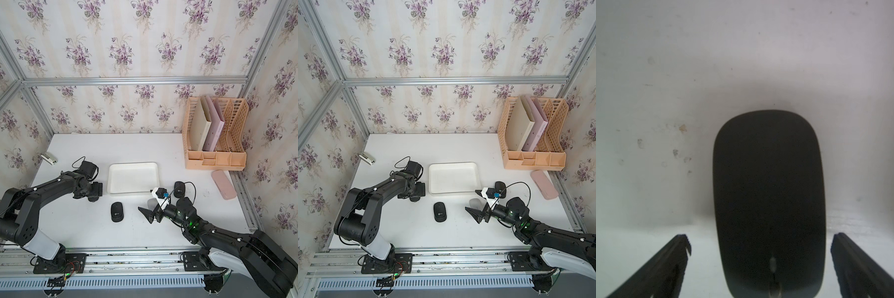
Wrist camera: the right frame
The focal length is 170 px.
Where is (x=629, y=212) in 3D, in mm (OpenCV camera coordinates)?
(-74, 38, 117)

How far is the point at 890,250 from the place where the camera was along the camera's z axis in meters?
0.099

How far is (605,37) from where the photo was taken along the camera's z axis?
0.099m

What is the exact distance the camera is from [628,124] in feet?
0.348

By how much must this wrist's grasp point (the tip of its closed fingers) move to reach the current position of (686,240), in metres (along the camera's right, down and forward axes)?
(-0.043, -0.001, 0.003)

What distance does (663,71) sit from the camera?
9.8 centimetres

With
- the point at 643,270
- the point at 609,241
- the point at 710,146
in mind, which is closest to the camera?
the point at 643,270

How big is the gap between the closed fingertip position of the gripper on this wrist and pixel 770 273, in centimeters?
1.5

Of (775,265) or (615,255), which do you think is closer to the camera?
(775,265)

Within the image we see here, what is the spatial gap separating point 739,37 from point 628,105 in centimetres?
7.3

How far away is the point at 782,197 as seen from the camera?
0.266ft

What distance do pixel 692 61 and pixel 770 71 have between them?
1.70 inches

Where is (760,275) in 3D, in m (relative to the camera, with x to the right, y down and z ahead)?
(0.008, 0.061, 0.087)

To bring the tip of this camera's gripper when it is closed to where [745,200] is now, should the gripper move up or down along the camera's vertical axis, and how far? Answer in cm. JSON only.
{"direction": "up", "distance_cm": 2.5}

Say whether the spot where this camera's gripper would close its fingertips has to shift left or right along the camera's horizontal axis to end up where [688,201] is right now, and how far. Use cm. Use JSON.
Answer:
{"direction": "left", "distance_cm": 4.6}

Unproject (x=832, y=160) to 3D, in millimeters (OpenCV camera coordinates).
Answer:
(52, 7, 94)

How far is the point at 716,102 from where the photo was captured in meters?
0.097

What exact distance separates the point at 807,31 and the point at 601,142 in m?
0.133

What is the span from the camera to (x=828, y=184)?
0.317ft

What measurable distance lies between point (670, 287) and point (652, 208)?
46 millimetres

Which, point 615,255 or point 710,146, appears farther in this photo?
point 615,255

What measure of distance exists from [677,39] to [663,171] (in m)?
0.071

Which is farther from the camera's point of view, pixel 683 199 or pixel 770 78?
pixel 683 199

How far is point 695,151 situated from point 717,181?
0.026 meters

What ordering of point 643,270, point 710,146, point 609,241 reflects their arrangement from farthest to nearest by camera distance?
point 609,241, point 710,146, point 643,270

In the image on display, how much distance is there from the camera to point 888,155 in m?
0.088

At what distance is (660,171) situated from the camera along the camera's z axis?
0.109 m
